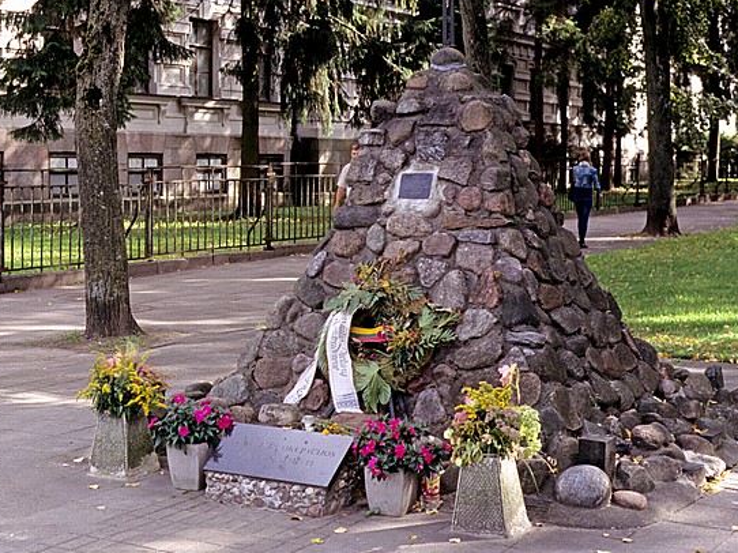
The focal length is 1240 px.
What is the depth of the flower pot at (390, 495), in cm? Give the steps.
Edges: (365, 492), (417, 492)
Actual size ≈ 30.4 cm
Apparent size = 417 - 365 = 52 px
Depth = focal length × actual size / apparent size = 1240 × 30.4 / 52 = 724.9 cm
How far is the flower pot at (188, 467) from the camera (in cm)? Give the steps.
Edges: (189, 444), (188, 491)
Actual size ≈ 29.7 cm
Apparent size = √((189 - 188)² + (491 - 444)²) = 47 px
Depth = focal length × actual size / apparent size = 1240 × 29.7 / 47 = 783.6 cm
